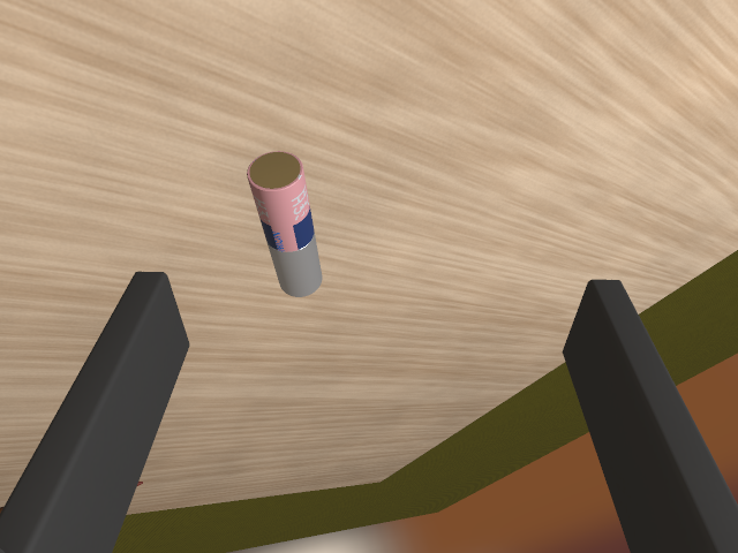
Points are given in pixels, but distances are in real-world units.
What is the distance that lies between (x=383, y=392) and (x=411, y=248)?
13.1 cm

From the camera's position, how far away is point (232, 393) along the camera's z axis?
0.24 m

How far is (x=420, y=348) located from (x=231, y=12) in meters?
0.19

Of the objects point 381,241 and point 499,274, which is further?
point 499,274

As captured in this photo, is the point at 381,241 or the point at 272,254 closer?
the point at 272,254

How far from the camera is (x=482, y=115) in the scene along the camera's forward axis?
0.15 metres

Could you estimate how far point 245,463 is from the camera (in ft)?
1.07

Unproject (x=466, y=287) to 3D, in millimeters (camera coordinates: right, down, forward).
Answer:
(42, 5, 225)

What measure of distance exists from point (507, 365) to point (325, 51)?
0.25 m

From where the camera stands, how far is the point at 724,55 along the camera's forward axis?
0.16 meters

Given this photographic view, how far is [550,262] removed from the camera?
22.9 centimetres

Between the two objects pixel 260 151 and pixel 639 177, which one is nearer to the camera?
pixel 260 151

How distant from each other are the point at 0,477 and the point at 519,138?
0.888 ft

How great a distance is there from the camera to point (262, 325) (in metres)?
0.20

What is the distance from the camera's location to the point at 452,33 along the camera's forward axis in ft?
0.41

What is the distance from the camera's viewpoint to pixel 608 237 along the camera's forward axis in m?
0.23

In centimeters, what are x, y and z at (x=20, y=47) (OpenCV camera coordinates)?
(-6.6, -4.4, 9.9)

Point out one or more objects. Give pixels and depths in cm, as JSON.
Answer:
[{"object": "battery", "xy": [286, 220], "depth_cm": 13.8}]
